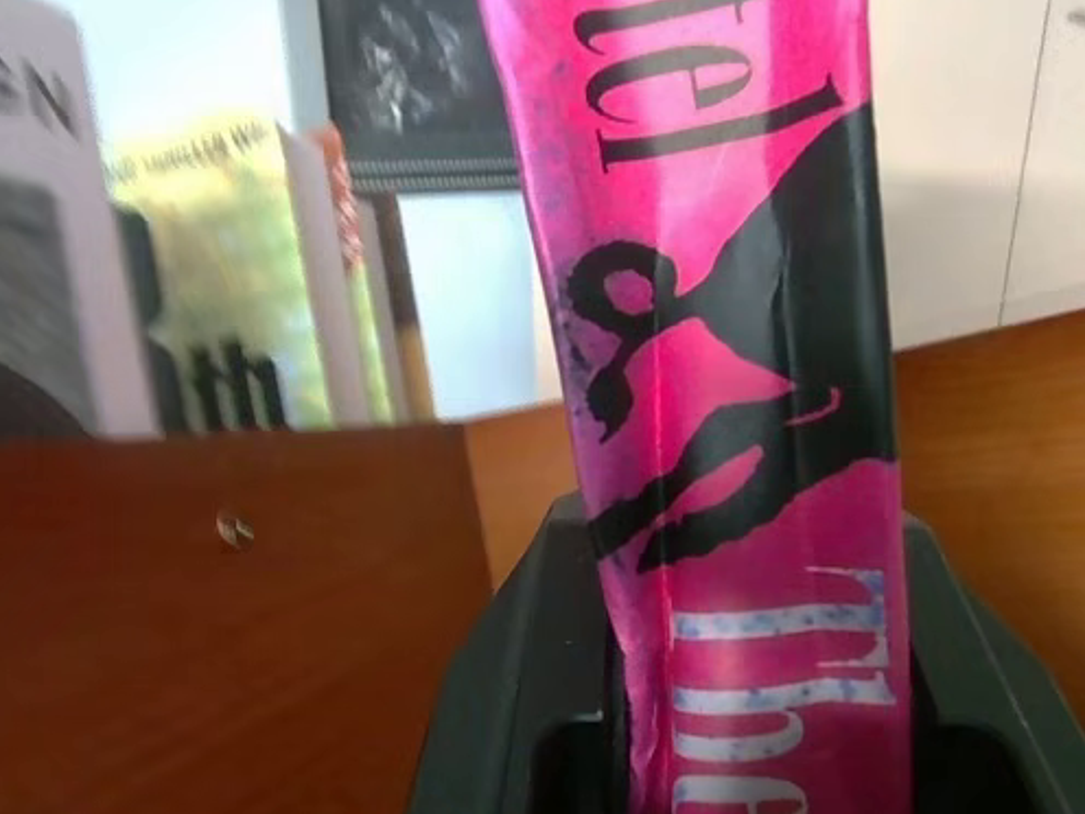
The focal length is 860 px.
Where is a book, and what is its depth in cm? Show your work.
Pixel: (232, 193)
Edge pixels: (157, 295), (340, 260)
Apparent size = sqrt((340 - 157)^2 + (295 - 260)^2) = 186 px
True size ≈ 5.2 cm
Distance = focal length * true size / apparent size = 860 * 5.2 / 186 = 24.0 cm
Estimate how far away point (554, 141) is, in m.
0.062
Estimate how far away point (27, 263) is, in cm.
17.2
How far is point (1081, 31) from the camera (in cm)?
27.3
